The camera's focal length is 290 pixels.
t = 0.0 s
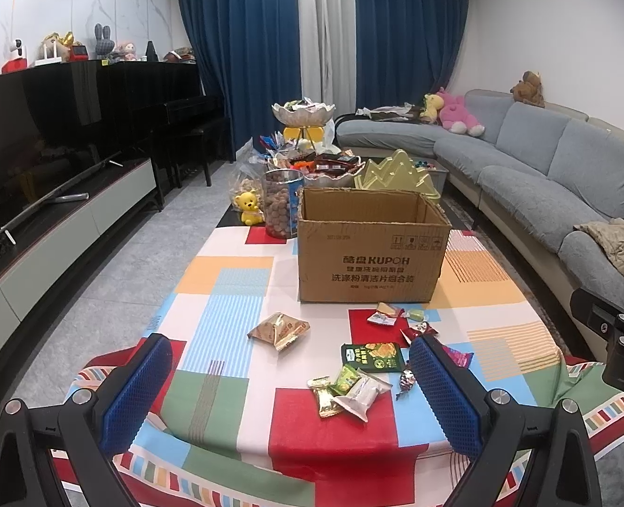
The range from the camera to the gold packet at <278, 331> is 0.385 m.
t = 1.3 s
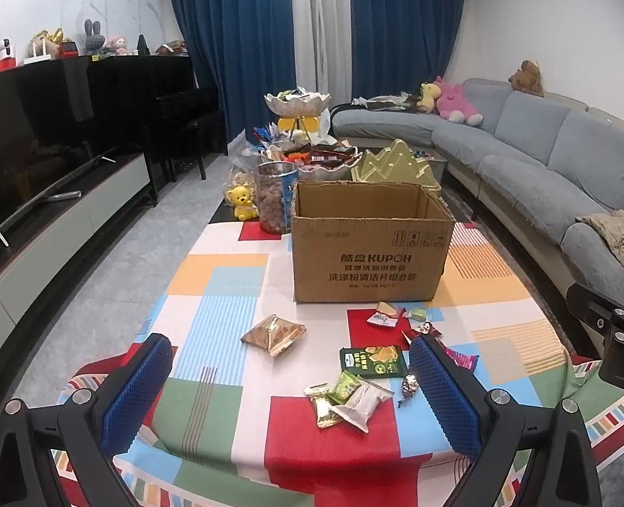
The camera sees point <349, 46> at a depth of 2.273 m.
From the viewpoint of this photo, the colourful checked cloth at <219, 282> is 0.505 m away.
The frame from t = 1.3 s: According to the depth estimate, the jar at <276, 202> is 0.598 m from the camera.
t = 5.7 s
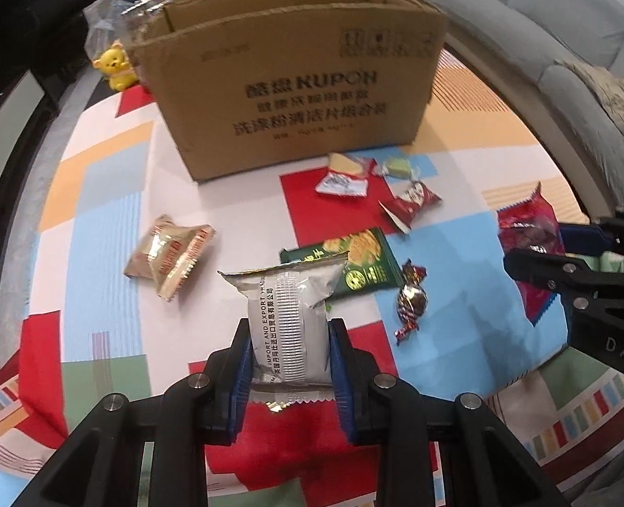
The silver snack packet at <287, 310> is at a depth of 0.101 m.
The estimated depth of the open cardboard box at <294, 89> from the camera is 0.191 m.
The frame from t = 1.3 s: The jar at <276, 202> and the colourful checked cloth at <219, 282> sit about 0.207 m from each other.
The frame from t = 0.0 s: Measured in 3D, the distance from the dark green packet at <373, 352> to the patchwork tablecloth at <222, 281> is 0.313 m.
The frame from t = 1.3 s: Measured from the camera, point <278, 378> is 0.350 m away.
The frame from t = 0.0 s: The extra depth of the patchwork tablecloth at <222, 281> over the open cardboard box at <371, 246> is 0.123 m.
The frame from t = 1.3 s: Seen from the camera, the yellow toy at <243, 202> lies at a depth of 0.674 m.
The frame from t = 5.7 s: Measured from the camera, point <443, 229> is 0.243 m away.
